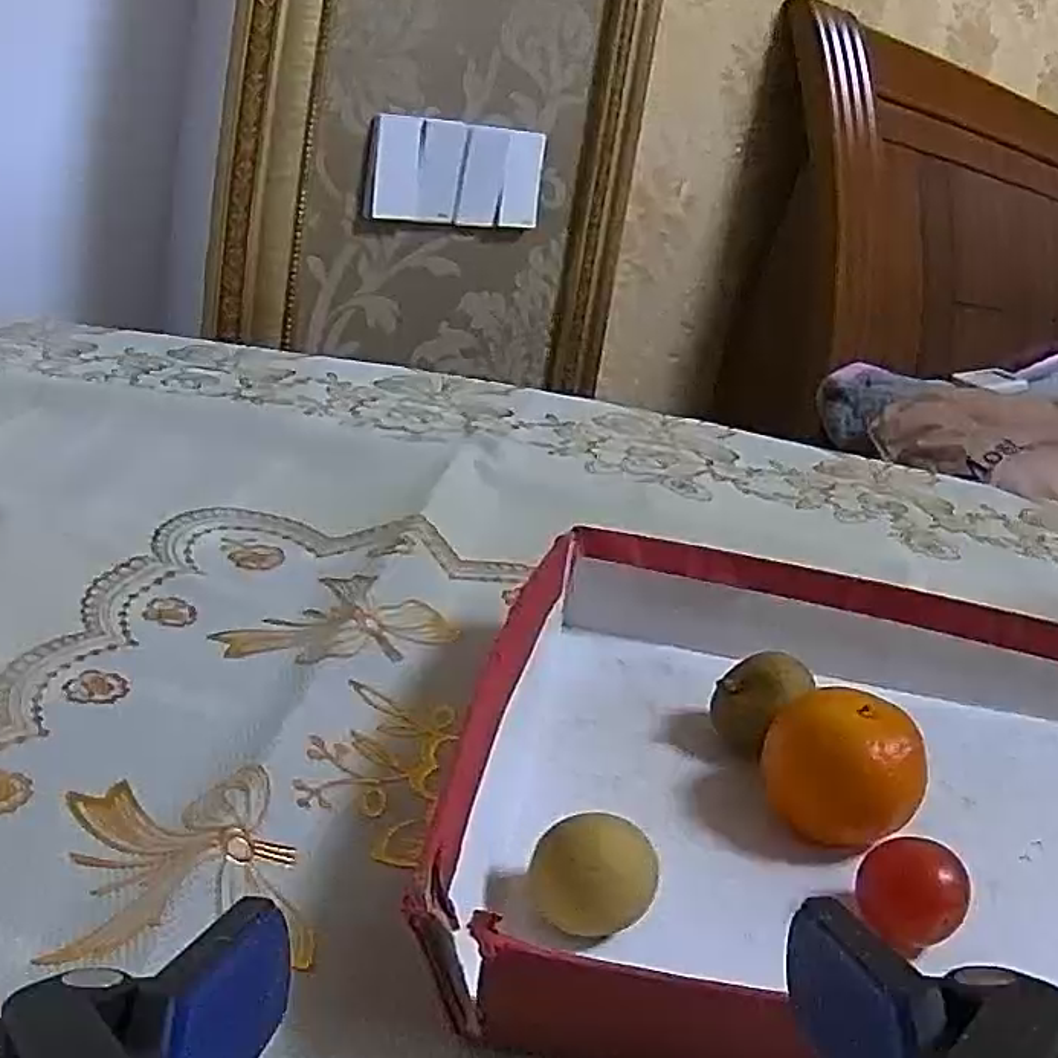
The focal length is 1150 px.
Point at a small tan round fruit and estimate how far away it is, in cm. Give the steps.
Position in the image: (597, 872)
Opposite edges: (529, 875), (657, 875)
Apparent span = 657 - 529 = 128 px
Real span: about 2.7 cm
Depth = focal length * real span / apparent span = 1150 * 2.7 / 128 = 24.3 cm
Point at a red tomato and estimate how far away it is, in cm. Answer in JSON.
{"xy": [912, 886], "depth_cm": 25.0}
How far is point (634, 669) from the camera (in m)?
0.359
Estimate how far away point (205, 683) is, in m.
0.319
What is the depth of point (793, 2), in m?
1.143
